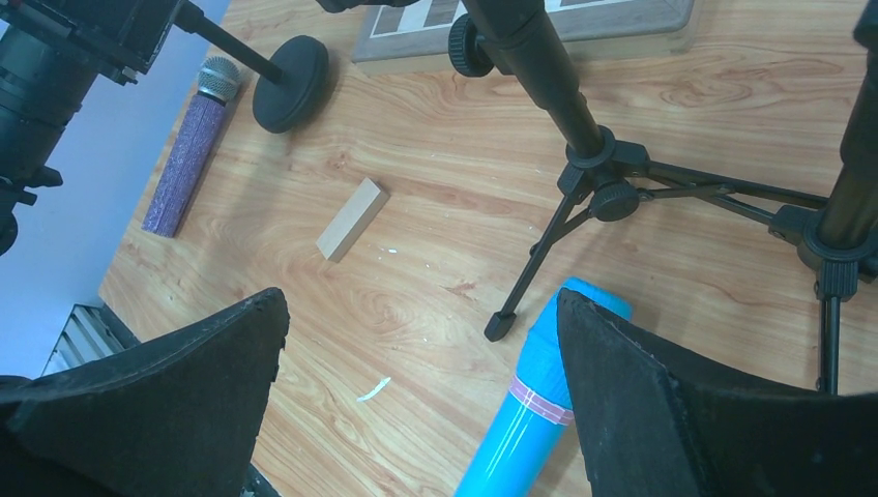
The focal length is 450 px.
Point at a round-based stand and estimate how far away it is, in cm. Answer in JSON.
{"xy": [288, 100], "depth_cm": 45.2}
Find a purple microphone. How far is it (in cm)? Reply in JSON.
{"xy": [217, 77], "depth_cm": 55.2}
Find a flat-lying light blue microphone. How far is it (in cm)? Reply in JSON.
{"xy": [534, 414], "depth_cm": 22.2}
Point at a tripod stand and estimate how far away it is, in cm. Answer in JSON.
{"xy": [504, 35], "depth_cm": 13.3}
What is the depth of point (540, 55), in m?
0.143
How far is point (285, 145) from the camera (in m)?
0.487
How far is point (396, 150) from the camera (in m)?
0.387
